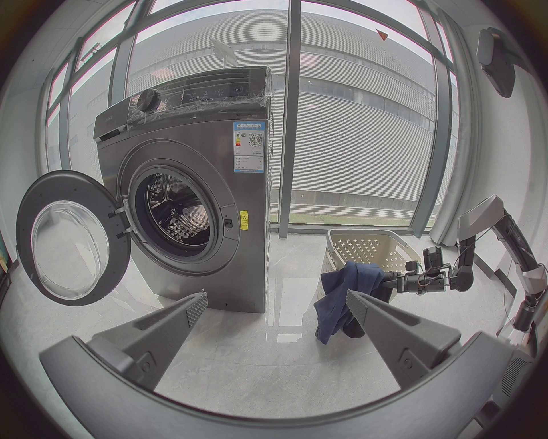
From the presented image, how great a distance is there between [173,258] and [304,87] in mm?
1238

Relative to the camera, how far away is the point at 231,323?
1.801 ft

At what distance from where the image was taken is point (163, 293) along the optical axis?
57.0 cm

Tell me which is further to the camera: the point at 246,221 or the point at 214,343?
the point at 214,343

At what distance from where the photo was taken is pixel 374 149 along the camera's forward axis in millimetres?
987

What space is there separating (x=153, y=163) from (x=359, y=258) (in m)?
0.910

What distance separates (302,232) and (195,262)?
916mm

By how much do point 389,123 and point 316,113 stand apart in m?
0.636

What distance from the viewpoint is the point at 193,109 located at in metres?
0.247

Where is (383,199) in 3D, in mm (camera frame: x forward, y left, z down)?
(1185, -1025, -189)

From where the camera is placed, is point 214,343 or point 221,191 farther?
point 214,343

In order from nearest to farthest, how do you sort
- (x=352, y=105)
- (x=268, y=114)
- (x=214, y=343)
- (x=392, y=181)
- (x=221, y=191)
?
(x=268, y=114)
(x=221, y=191)
(x=214, y=343)
(x=352, y=105)
(x=392, y=181)

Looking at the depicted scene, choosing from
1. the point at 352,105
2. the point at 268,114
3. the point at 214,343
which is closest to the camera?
the point at 268,114

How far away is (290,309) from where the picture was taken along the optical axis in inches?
24.56

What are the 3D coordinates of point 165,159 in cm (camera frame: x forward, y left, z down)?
(31.2, 27.6, -15.3)

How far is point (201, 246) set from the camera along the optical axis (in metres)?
0.508

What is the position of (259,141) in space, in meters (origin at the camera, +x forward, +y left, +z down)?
(0.289, 0.029, -0.164)

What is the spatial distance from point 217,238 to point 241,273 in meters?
0.147

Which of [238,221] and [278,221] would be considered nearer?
[238,221]

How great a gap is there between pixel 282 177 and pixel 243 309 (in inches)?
30.99

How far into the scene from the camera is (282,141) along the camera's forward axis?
898mm

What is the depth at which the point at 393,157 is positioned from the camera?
1.006 metres

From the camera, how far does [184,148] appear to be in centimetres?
29.6
